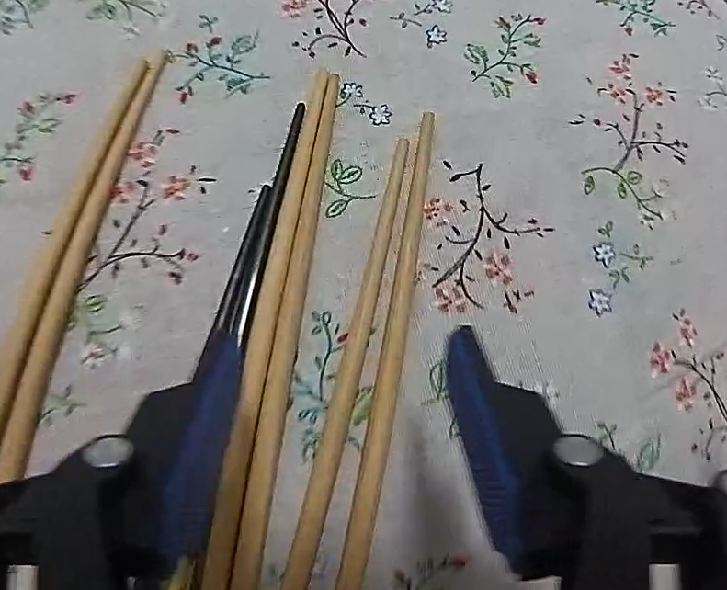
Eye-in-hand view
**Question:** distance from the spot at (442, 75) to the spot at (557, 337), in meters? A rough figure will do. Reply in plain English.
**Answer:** The Euclidean distance from the spot at (442, 75) to the spot at (557, 337) measures 0.11 meters.

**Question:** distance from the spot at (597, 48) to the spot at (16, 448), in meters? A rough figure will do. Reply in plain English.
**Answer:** The Euclidean distance from the spot at (597, 48) to the spot at (16, 448) measures 0.27 meters.

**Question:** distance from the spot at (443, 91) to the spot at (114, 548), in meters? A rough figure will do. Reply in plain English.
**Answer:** The Euclidean distance from the spot at (443, 91) to the spot at (114, 548) measures 0.19 meters.

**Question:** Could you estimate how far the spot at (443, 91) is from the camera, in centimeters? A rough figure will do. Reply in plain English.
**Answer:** From the viewpoint of this photo, the spot at (443, 91) is 20 centimeters away.

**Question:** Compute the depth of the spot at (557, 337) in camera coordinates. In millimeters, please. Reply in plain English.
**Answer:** The camera is separated from the spot at (557, 337) by 182 millimeters.

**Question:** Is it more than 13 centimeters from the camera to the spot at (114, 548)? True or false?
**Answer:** false

